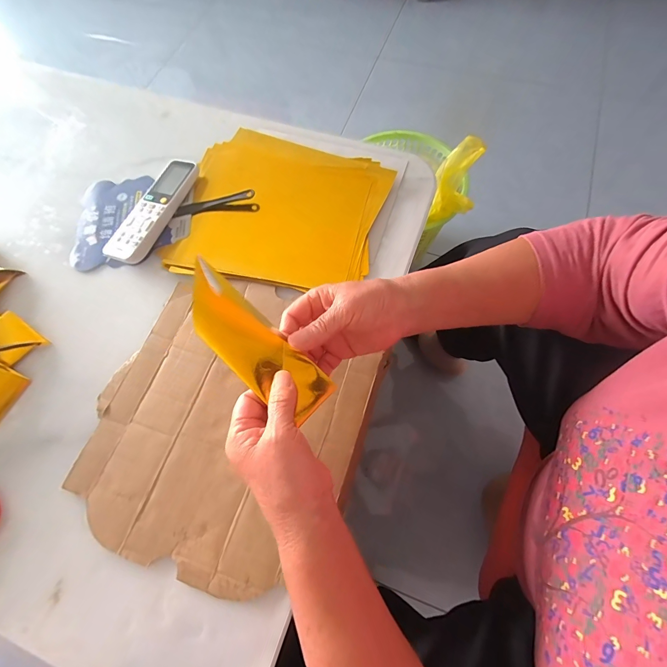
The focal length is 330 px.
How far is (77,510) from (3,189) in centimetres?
50.7

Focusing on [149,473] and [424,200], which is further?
[424,200]

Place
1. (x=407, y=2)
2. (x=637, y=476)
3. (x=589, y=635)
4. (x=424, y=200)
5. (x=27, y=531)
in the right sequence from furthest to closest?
(x=407, y=2), (x=424, y=200), (x=27, y=531), (x=637, y=476), (x=589, y=635)

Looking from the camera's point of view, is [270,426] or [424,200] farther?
[424,200]

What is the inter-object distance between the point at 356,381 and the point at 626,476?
236 millimetres

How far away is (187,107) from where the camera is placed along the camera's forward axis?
56.1cm

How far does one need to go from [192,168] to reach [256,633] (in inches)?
21.87

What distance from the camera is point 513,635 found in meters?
0.332

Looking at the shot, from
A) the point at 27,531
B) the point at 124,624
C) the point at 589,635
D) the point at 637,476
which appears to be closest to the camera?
the point at 589,635

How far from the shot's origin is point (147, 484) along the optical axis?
1.129 ft

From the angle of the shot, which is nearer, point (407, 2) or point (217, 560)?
point (217, 560)

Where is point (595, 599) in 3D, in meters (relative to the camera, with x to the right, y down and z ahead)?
(0.172, 0.174, 0.215)

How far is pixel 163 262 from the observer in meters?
0.444

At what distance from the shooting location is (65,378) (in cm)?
39.7

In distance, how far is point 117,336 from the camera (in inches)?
16.37

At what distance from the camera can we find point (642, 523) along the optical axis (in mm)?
210

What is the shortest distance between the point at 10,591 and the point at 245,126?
64.0 cm

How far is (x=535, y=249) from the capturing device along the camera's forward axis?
313mm

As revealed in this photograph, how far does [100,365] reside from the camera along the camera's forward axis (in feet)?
1.315

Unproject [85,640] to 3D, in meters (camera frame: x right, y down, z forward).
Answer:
(-0.222, 0.274, 0.297)

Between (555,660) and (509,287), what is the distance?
27.6cm

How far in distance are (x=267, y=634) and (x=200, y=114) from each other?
69.6 centimetres

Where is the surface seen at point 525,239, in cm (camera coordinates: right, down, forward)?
(18.8, -9.2, 32.4)
